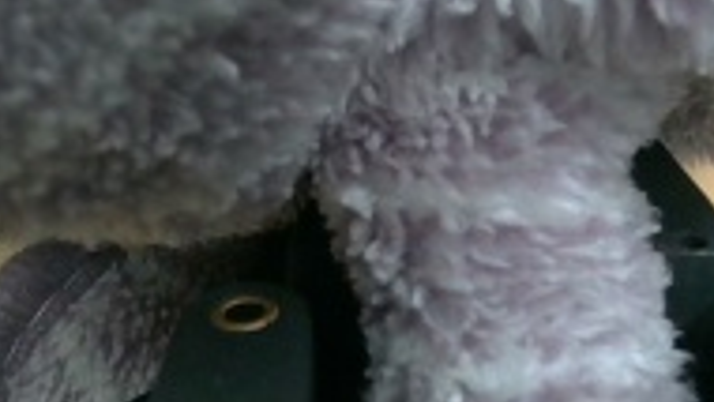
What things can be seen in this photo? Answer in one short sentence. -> Fluffy greyish-purple plush material and dark flat parts, one with a brass-coloured ring around a hole, are in view.
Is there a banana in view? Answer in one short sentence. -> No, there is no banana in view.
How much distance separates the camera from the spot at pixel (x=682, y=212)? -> 0.080 meters
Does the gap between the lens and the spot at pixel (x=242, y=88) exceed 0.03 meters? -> Yes
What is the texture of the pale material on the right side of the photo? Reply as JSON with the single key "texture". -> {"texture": "fluffy"}
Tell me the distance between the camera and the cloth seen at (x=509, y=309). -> 0.067 meters
